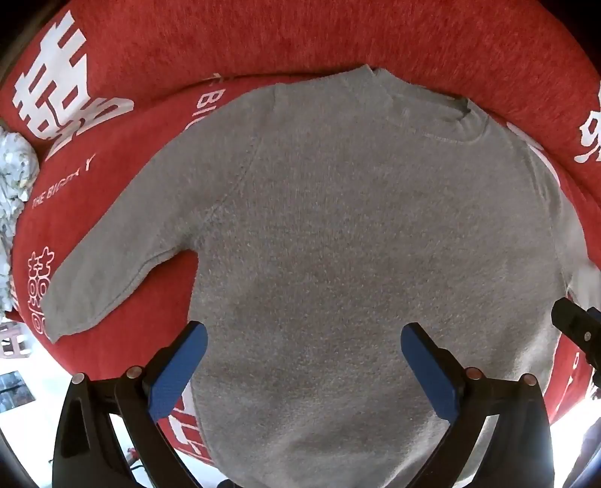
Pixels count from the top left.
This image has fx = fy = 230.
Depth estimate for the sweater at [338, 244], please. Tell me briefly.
It's roughly 16.0 cm from the lens.
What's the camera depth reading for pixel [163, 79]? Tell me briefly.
Around 20.4 cm.
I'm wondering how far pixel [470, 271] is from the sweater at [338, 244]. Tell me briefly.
The distance is about 10.5 cm.
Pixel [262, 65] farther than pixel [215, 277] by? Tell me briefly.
Just about 3.1 cm.
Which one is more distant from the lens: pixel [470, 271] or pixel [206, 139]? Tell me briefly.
That's pixel [206, 139].
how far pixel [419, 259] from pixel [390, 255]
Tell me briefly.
About 2.3 cm, straight-line.
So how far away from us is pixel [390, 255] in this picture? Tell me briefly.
Looks like 15.5 cm.
